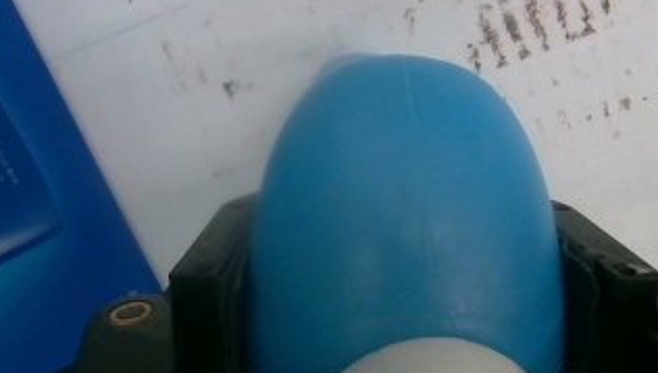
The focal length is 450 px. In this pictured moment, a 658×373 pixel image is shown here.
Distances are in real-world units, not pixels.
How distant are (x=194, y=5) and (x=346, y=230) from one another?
17.0 centimetres

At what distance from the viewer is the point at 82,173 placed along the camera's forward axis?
0.685 ft

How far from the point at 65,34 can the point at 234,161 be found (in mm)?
93

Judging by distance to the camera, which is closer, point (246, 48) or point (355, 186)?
point (355, 186)

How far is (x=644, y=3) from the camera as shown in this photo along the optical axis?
209 millimetres

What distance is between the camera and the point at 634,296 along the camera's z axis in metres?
0.070

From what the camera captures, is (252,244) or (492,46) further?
(492,46)

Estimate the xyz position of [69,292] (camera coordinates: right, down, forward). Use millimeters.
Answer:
(-99, 41, 175)

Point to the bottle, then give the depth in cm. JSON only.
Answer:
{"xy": [400, 226], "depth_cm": 7.5}

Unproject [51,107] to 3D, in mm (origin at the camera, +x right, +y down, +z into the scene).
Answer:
(-121, -35, 202)

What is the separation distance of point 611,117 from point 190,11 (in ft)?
0.693

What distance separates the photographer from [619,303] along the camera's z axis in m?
0.071

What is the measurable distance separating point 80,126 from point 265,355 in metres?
0.186

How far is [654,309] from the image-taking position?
7.1 cm

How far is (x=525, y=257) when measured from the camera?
8.0cm

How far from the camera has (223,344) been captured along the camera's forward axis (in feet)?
0.245

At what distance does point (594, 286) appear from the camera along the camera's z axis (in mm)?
74
